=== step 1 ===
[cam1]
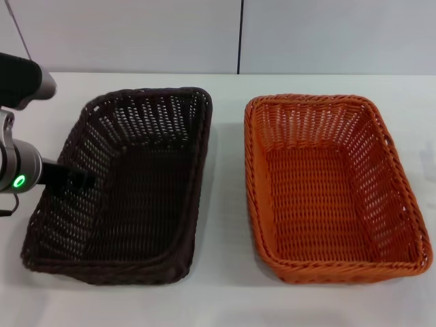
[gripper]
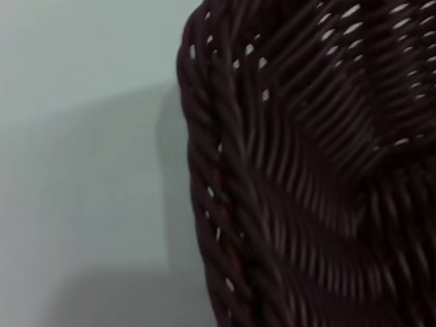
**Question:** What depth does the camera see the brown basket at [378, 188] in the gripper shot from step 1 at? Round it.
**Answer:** approx. 30 centimeters

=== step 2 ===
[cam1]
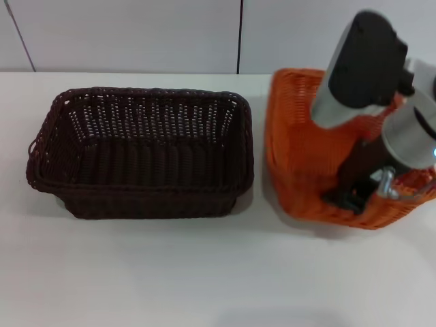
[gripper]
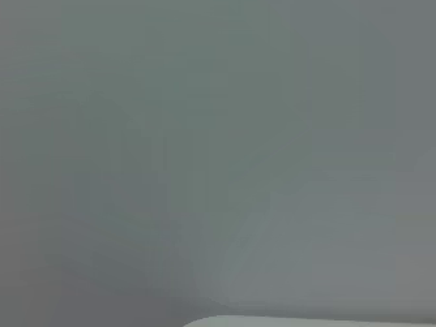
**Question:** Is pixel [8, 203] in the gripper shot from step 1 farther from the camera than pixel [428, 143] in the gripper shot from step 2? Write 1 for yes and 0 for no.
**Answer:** 0

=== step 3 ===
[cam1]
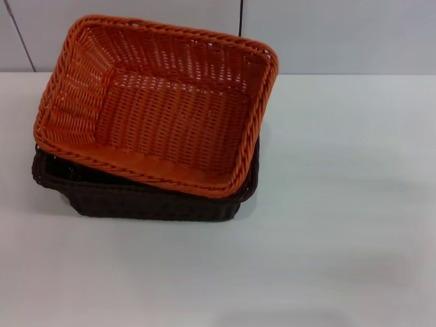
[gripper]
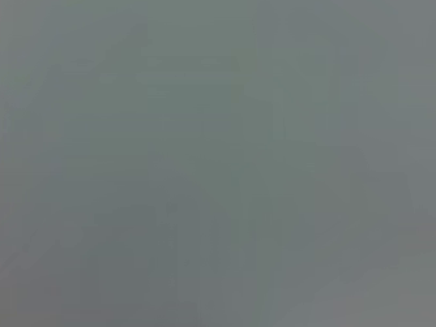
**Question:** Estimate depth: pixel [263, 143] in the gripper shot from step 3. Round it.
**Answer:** approx. 54 centimeters

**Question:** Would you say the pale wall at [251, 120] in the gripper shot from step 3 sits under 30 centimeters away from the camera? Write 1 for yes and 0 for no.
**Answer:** 0

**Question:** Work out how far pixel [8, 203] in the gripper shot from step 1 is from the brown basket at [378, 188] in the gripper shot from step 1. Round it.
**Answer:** approx. 14 centimeters

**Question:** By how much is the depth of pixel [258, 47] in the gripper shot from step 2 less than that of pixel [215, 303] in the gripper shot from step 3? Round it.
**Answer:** 7 centimeters

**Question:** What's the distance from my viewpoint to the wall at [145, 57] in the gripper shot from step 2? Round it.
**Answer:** approx. 50 centimeters

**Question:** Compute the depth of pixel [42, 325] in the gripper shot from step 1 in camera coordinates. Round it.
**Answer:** approx. 27 centimeters

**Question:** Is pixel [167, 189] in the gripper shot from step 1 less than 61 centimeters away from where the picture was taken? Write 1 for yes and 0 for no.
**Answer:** 1

